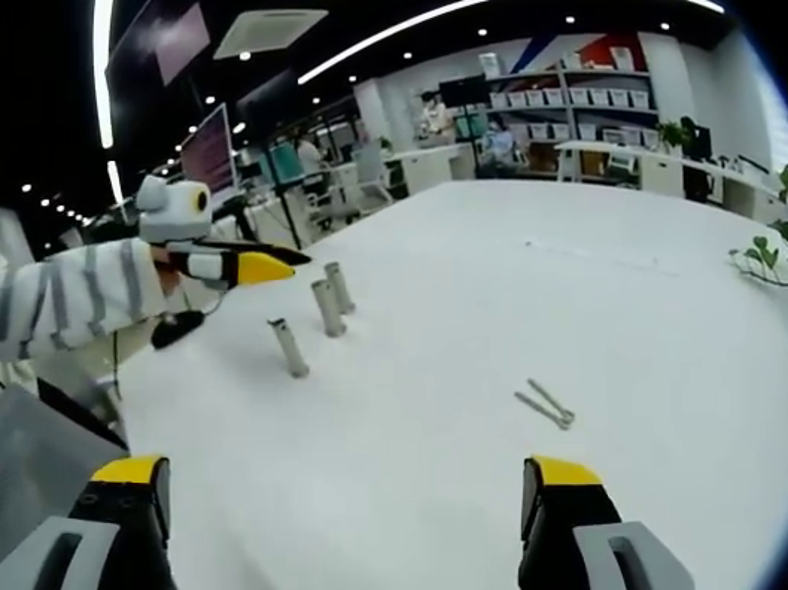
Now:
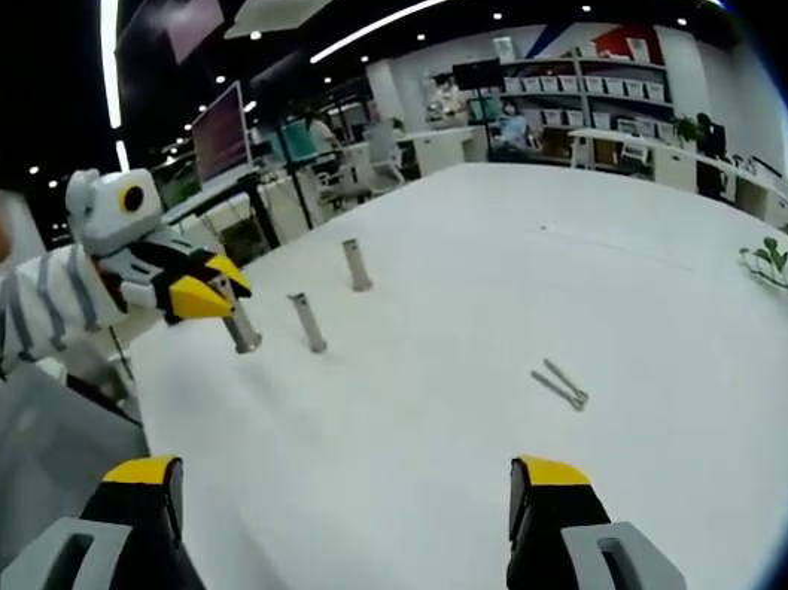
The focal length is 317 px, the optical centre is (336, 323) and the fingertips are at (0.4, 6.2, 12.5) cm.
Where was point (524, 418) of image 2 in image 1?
[510, 438]
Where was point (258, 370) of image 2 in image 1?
[244, 392]
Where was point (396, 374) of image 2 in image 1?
[380, 398]
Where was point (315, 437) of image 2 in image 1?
[302, 457]
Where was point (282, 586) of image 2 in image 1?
out of view
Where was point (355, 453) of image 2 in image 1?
[338, 477]
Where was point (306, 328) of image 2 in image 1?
[287, 353]
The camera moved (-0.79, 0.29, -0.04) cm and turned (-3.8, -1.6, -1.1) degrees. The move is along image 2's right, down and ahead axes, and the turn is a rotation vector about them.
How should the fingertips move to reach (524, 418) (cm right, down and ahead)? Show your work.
In image 1: (510, 438)
Lens distortion: too large to triangulate
Estimated depth: about 18.4 cm
Right of the camera: about 13.0 cm
Down from the camera: about 6.6 cm
Offset = (right, down, depth) - fingertips = (13.0, 6.6, 18.4) - (0.4, 6.2, 12.5) = (12.6, 0.4, 5.9) cm
Is that point where the fingertips would close? no
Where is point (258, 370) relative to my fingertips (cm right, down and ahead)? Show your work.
In image 1: (244, 392)
Lens distortion: small
Without the rotation = (244, 392) rotated by (3.8, 1.6, 1.1) degrees = (253, 368)
Shift in x = 253 - 258 = -5 px, too small to triangulate
Estimated depth: about 32.3 cm
Right of the camera: about -8.2 cm
Down from the camera: about 5.0 cm
Offset = (right, down, depth) - fingertips = (-8.2, 5.0, 32.3) - (0.4, 6.2, 12.5) = (-8.6, -1.2, 19.8) cm
Is that point where the fingertips would close? no
